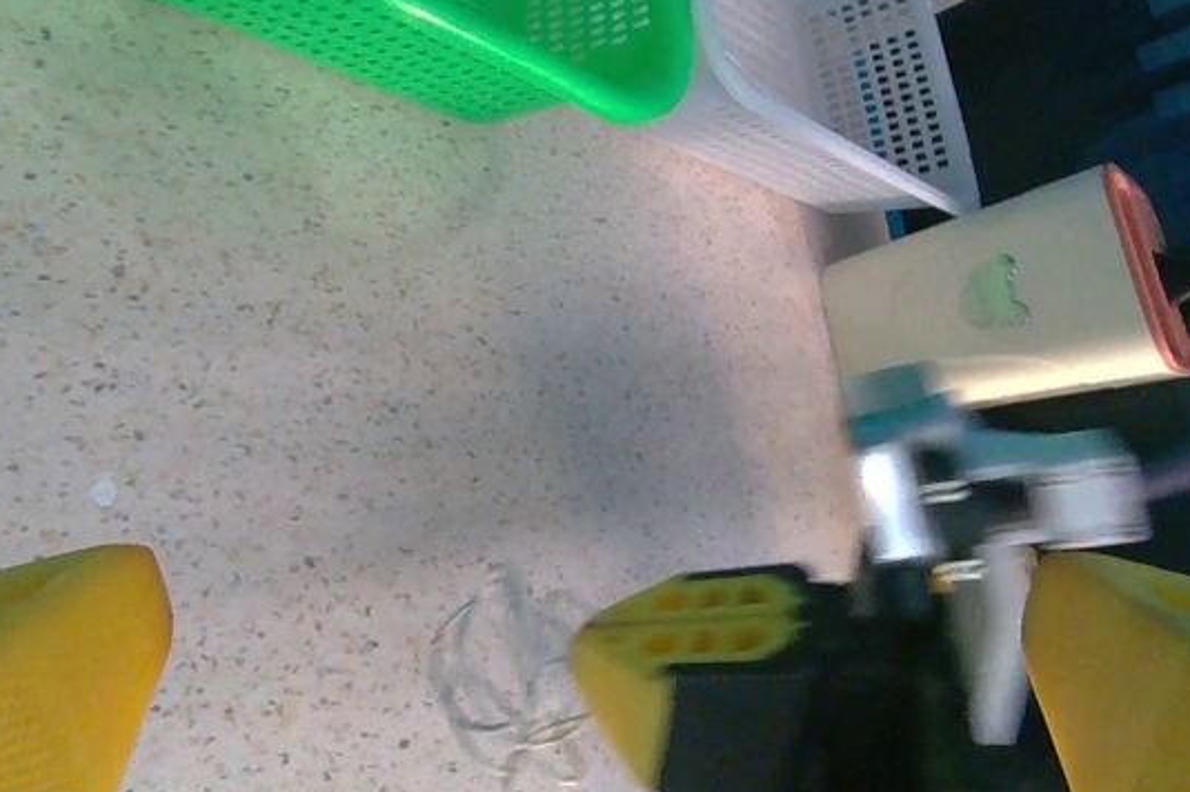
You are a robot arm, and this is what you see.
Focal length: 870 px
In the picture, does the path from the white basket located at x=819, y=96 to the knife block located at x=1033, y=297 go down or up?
down

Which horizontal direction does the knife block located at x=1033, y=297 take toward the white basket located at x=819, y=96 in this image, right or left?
left

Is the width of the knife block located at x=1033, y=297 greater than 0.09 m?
yes

